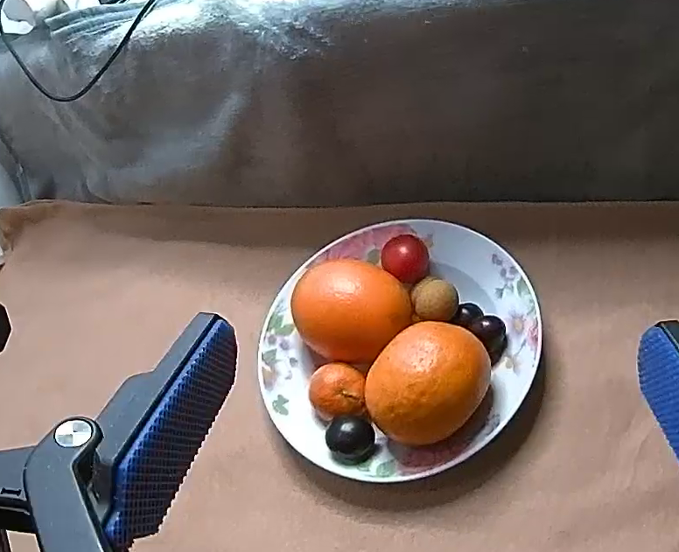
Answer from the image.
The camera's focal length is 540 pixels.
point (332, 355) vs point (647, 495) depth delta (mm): 82
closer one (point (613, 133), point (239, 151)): point (613, 133)
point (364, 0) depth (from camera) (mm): 272
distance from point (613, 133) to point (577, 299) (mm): 109
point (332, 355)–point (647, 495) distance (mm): 202
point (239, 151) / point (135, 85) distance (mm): 103
